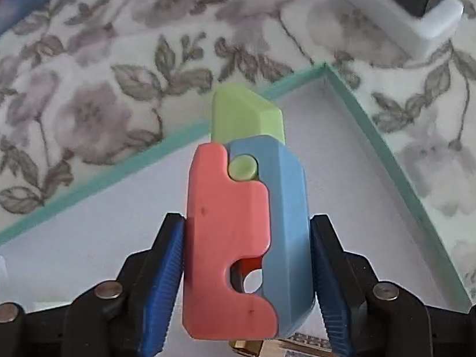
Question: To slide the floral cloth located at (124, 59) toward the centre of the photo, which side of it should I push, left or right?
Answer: left

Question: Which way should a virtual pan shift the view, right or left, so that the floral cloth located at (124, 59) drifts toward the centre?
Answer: left

